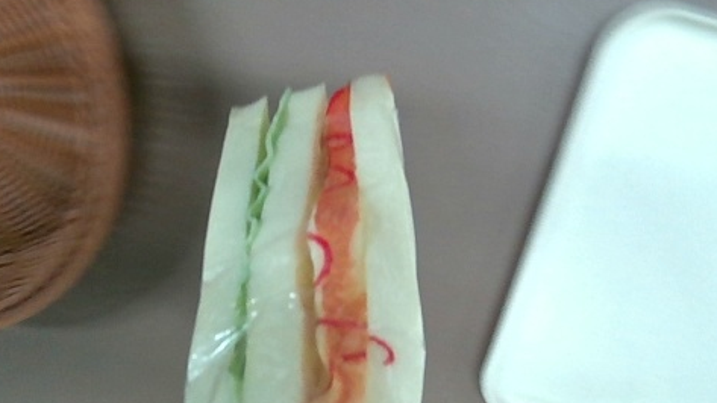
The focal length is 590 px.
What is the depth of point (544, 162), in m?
0.343
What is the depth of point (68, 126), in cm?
35.2
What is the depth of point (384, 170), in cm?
11.2
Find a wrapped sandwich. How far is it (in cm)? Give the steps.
Location: (308, 356)
Endpoints: (194, 329), (422, 329)
Span in the image = 422 - 194 = 228 px
Actual span ≈ 4.0 cm
Distance from the camera = focal length * actual span / span in the image = 590 * 4.0 / 228 = 10.4 cm
